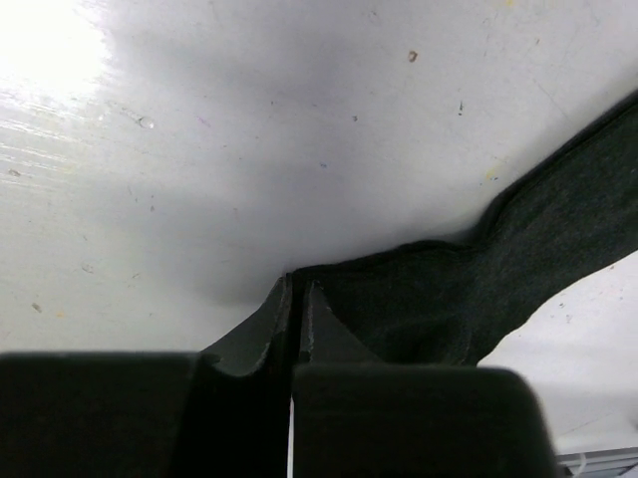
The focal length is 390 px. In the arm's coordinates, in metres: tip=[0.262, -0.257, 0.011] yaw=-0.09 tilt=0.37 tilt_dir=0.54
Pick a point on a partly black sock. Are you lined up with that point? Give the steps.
Partly black sock: pixel (429, 301)
Where the gripper would land: (299, 280)
Error right in the picture ≈ 0.057 m
Error up in the picture ≈ -0.022 m
Picture right, in the arm's axes = (cos(yaw), sin(yaw)) = (cos(-0.09), sin(-0.09)) = (0.996, -0.090)
Picture up, in the arm's axes = (-sin(yaw), cos(yaw)) = (0.090, 0.996)
Move = error right × picture right + error up × picture up = 0.057 × (0.996, -0.090) + (-0.022) × (0.090, 0.996) = (0.055, -0.027) m
Target = tip + move = (0.262, -0.257) + (0.055, -0.027) = (0.317, -0.284) m
Length of the move = √(0.055² + (-0.027)²) = 0.061 m
Lined up (within 0.02 m)? 0.061 ≥ 0.02, so no
